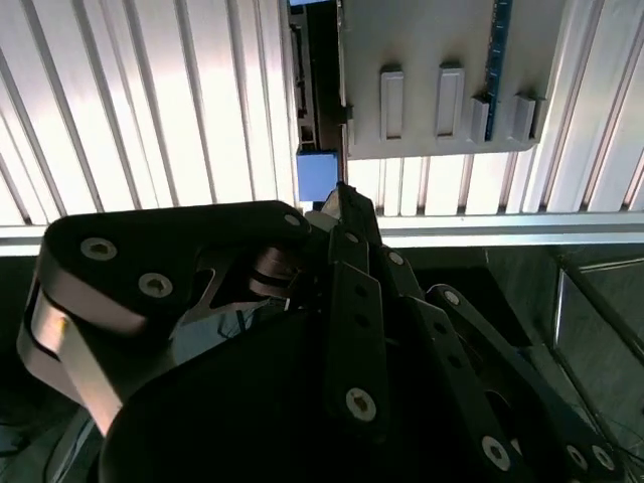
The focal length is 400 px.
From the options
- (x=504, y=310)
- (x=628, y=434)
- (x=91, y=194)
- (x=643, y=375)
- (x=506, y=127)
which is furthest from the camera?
(x=628, y=434)

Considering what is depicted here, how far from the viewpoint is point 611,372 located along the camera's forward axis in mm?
1484

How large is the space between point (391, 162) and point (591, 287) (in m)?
1.005

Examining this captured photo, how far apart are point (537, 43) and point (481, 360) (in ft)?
0.979

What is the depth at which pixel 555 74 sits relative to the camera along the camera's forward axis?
320 millimetres

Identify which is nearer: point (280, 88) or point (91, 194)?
point (280, 88)

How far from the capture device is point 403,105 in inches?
12.90

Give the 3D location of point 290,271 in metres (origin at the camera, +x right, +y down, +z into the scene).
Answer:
(-0.008, 0.009, 0.111)

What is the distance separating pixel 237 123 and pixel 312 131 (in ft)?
0.569

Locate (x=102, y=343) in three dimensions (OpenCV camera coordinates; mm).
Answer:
(-39, 19, 71)

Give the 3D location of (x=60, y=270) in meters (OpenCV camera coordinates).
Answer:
(-0.045, 0.005, 0.068)

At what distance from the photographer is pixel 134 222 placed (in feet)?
0.274

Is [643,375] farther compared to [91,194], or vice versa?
[643,375]

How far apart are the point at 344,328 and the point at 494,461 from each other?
3.4cm

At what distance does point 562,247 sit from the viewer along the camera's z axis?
4.183ft

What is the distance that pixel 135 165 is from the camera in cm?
37.2

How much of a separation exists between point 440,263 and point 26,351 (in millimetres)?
1390

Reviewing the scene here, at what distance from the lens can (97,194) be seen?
15.45 inches

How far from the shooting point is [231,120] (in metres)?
0.349

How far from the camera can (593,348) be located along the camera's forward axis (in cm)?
142.0

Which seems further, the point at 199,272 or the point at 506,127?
the point at 506,127

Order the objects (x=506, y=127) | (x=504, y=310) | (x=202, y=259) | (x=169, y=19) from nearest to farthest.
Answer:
(x=202, y=259)
(x=169, y=19)
(x=506, y=127)
(x=504, y=310)

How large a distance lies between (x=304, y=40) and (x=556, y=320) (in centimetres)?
147.2
